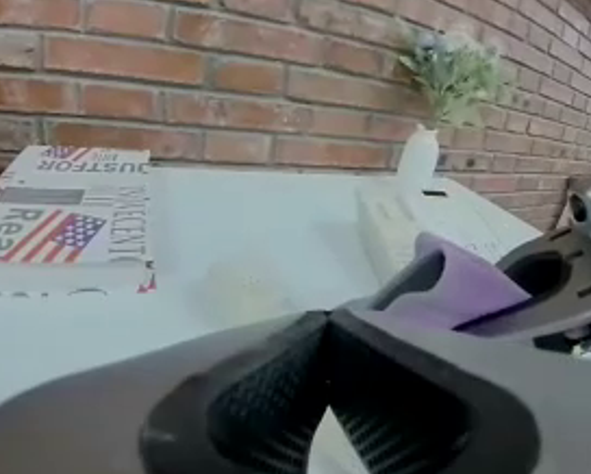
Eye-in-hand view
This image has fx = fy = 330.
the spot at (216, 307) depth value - 0.279 metres
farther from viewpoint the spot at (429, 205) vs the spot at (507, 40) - The spot at (507, 40)
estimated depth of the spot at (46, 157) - 0.356 metres
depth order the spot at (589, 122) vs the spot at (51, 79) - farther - The spot at (589, 122)
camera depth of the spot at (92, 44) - 0.364 metres
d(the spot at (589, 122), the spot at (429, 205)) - 1.134 metres
